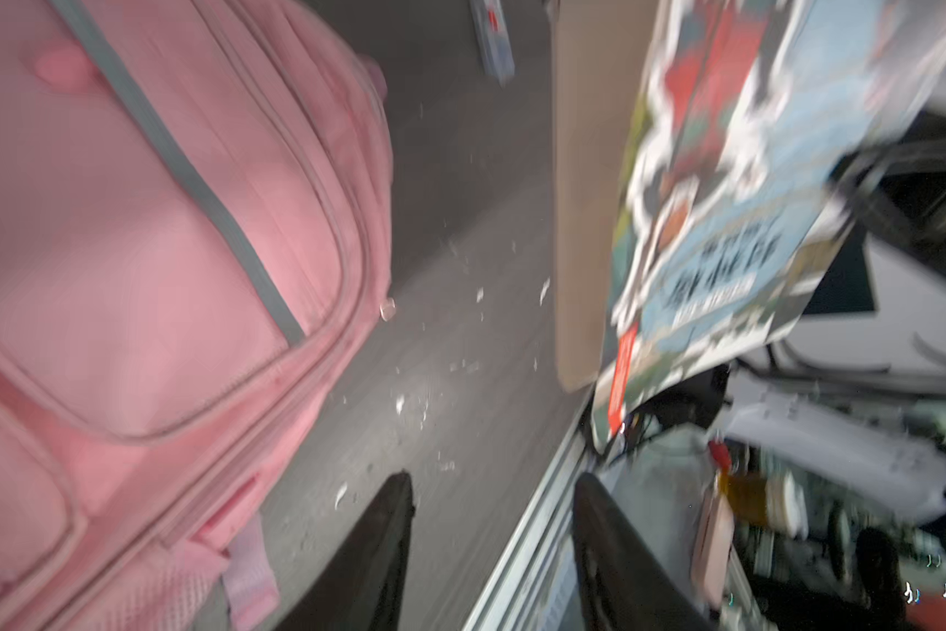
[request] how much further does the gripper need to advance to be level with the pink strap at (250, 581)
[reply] About 7.6 cm.
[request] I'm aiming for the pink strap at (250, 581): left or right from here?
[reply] From what I can see, left.
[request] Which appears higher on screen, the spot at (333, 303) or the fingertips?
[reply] In the photo, the spot at (333, 303) appears higher than the fingertips.
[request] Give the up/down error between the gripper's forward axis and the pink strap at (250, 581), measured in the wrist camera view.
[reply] Moving 18.2 cm down aligns it.
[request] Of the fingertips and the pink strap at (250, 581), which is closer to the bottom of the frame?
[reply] The pink strap at (250, 581) is closer to the bottom edge than the fingertips.
